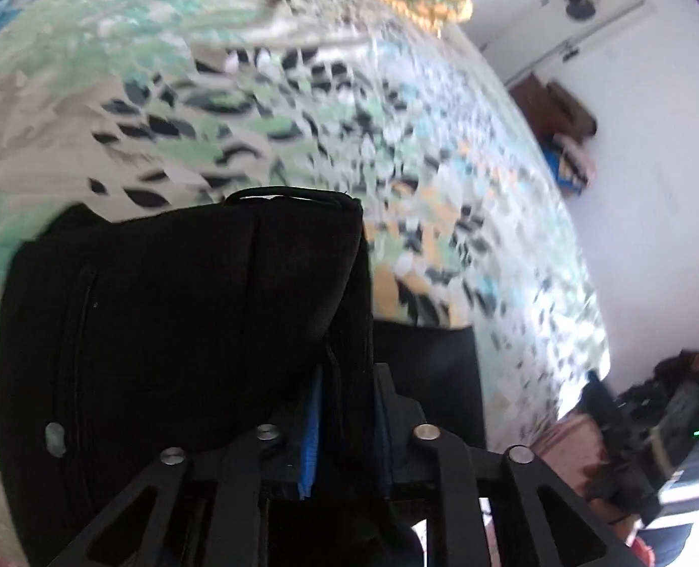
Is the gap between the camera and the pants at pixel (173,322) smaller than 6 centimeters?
no
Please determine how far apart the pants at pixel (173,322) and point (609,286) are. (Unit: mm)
2242 millimeters
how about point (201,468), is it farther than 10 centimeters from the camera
no
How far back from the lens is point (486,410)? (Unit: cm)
29.9 centimeters
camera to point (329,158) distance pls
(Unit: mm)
320 millimeters
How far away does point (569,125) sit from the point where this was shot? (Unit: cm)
145.8 centimeters
